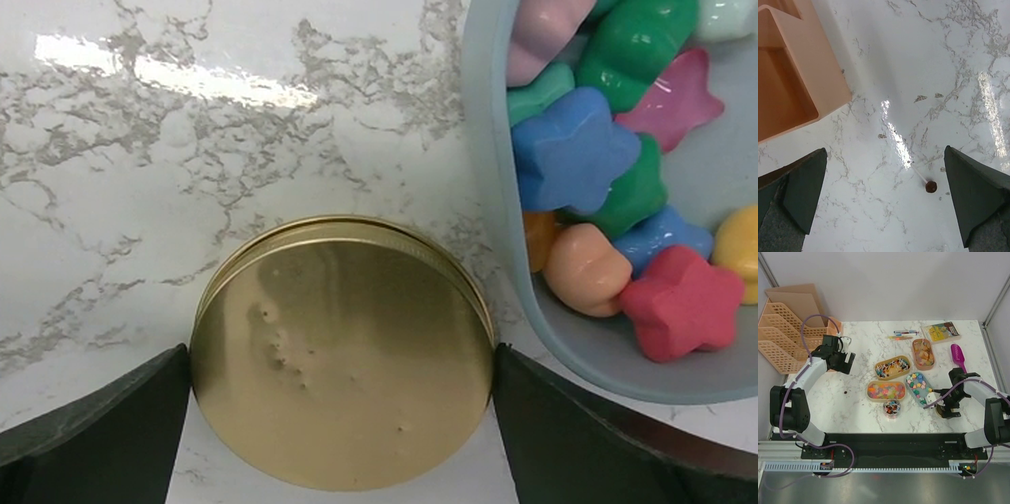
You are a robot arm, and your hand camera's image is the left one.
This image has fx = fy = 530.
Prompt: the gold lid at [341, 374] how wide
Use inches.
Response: 3.1 in

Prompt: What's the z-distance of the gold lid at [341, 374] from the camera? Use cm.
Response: 13.8 cm

